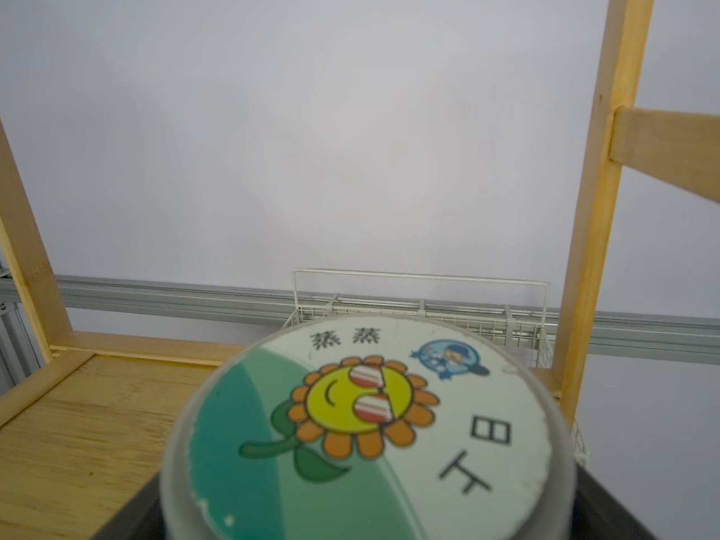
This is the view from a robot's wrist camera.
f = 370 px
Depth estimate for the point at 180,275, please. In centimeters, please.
48.5 centimeters.

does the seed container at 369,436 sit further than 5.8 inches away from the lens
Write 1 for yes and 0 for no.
0

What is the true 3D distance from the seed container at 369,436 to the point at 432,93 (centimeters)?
32.5 centimeters.

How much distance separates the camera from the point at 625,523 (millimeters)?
68 millimeters.

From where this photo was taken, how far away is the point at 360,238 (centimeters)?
40.8 centimeters.

